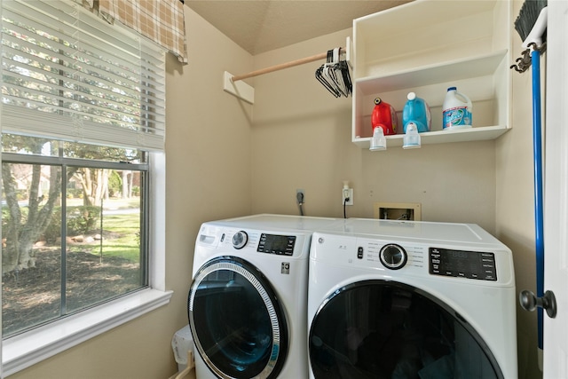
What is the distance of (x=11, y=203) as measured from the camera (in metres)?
1.03

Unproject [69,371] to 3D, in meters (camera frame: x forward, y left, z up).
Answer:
(1.10, 0.89, -0.76)

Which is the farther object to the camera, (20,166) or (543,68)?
(20,166)

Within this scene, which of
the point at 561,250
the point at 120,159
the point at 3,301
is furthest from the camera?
the point at 120,159

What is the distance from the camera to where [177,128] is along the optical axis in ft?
5.14

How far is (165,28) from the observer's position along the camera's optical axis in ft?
4.70

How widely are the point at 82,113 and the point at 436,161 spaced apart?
187 cm

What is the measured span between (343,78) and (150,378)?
1991 mm

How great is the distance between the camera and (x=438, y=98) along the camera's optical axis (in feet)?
5.10

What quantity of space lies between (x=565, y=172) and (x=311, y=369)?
104cm

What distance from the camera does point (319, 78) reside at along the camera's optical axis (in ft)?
5.09

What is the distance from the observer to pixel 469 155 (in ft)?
4.98

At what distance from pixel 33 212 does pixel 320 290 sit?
4.02 ft

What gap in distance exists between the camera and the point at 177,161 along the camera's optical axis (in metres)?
1.57

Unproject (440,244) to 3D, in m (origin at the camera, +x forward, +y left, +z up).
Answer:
(0.90, -0.54, -0.19)

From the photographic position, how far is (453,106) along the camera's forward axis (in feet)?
4.34

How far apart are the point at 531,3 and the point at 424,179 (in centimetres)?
91

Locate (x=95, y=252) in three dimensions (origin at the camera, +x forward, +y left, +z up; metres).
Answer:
(1.30, 0.94, -0.31)

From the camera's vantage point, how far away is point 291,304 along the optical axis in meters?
1.09

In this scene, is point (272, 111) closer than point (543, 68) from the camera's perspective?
No

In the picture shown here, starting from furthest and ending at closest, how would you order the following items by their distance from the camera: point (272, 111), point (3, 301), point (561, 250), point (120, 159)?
point (272, 111)
point (120, 159)
point (3, 301)
point (561, 250)

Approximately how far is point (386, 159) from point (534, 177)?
0.89 metres
